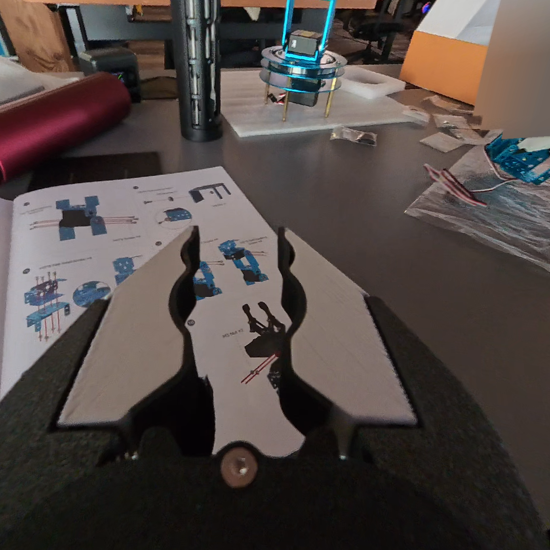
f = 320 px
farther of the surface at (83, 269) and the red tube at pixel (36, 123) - the red tube at pixel (36, 123)
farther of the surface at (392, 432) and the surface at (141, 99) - the surface at (141, 99)
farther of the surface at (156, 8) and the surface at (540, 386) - the surface at (156, 8)
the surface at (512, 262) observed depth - 30.0 cm
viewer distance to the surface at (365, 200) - 34.4 cm
